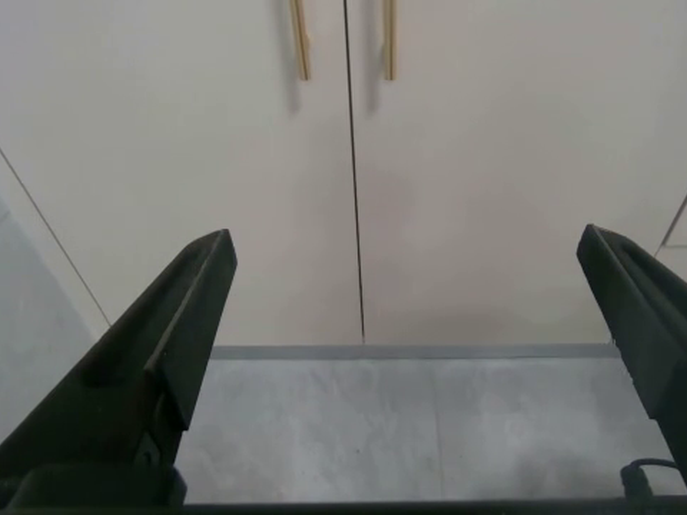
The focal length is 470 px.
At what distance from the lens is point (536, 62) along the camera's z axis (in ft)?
1.456

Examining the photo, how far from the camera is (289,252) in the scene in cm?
62.9

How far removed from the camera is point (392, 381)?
817mm

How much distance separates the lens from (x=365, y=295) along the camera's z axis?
0.678 m

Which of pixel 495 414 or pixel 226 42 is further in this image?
pixel 495 414

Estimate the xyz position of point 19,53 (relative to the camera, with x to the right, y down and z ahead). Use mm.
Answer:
(-309, -195, 467)

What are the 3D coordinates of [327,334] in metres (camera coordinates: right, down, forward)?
(-0.025, 0.121, 0.741)

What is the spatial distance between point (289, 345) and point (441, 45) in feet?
1.652

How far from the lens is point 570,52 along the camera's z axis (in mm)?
436

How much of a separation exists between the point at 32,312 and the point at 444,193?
1.809 feet

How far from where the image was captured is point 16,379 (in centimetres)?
60.7

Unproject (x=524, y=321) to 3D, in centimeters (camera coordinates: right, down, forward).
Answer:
(28.0, 9.9, 70.6)

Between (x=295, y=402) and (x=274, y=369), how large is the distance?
78 mm

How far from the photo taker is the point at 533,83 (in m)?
0.459

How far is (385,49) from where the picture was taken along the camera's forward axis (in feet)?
1.449

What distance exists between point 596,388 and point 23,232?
0.900 meters

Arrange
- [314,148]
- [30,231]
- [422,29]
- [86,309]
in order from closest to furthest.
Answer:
1. [422,29]
2. [314,148]
3. [30,231]
4. [86,309]

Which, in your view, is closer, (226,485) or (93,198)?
(93,198)

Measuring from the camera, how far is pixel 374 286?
666 mm

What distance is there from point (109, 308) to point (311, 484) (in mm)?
402

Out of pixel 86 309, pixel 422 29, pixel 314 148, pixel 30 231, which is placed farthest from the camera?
pixel 86 309

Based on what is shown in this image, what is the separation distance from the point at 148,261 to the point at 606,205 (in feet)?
1.965

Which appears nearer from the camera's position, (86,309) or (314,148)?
(314,148)
